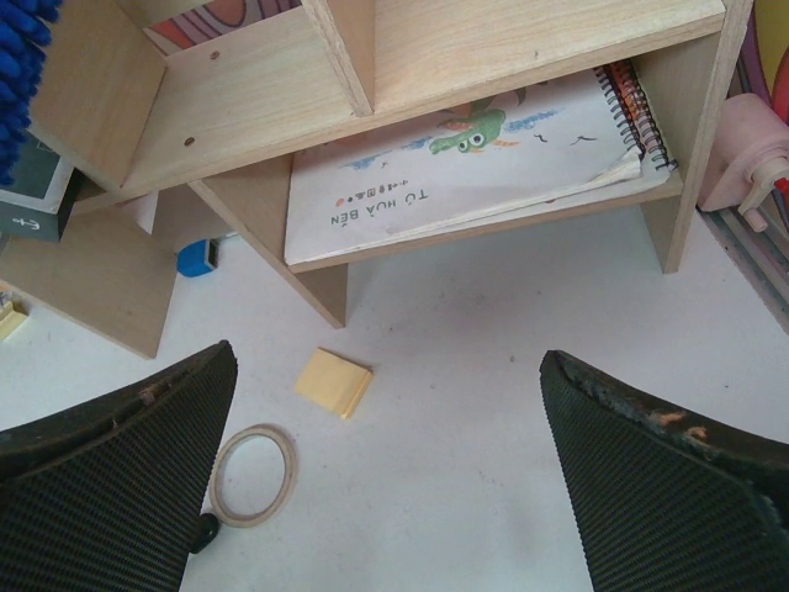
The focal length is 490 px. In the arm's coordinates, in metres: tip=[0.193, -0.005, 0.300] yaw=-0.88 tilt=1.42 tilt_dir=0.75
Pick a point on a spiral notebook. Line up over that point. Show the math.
Spiral notebook: pixel (472, 165)
Where the gripper would land: (512, 500)
Gap right in the picture ≈ 0.012 m (measured parallel to the ground, though from here the point appears left of the landing spot)
Gap up in the picture ≈ 0.226 m
Picture right, in the arm's axes = (cos(yaw), sin(yaw)) = (cos(-0.88), sin(-0.88)) = (0.637, -0.771)
Picture up, in the arm's axes = (-sin(yaw), cos(yaw)) = (0.771, 0.637)
Move = gap right × picture right + gap up × picture up = 0.012 × (0.637, -0.771) + 0.226 × (0.771, 0.637) = (0.182, 0.135) m
Goal = tip + move = (0.193, -0.005) + (0.182, 0.135) = (0.375, 0.130) m
Length of the move = √(0.182² + 0.135²) = 0.227 m
Lined up before moving (within 0.02 m)? 0.227 ≥ 0.02, so no
